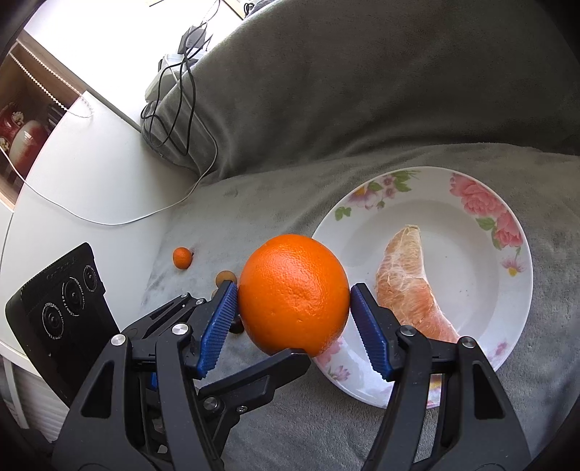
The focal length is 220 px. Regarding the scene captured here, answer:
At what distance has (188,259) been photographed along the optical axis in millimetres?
338

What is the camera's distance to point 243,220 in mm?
307

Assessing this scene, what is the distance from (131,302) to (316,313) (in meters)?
0.497

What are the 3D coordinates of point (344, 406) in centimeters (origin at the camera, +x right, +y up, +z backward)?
(4.1, -13.8, -12.9)

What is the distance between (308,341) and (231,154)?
0.344 m

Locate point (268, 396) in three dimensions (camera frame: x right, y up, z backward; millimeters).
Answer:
(-10, -71, -74)

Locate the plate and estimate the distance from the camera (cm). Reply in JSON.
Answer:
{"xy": [471, 202], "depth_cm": 12.4}

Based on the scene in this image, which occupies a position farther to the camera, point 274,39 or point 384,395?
point 274,39

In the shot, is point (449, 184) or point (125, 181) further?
point (125, 181)

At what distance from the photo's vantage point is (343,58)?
0.528 ft

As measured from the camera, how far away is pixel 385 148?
0.233 metres

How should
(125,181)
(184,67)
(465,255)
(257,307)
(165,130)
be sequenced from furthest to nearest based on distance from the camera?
(125,181) > (165,130) > (184,67) > (465,255) > (257,307)

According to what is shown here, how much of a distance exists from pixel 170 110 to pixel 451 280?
1.425ft

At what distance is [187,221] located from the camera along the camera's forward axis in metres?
0.415

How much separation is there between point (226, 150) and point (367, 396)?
15.49 inches

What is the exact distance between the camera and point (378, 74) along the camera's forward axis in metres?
0.162

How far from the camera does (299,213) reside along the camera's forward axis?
24.8 cm

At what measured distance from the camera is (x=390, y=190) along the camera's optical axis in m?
0.171
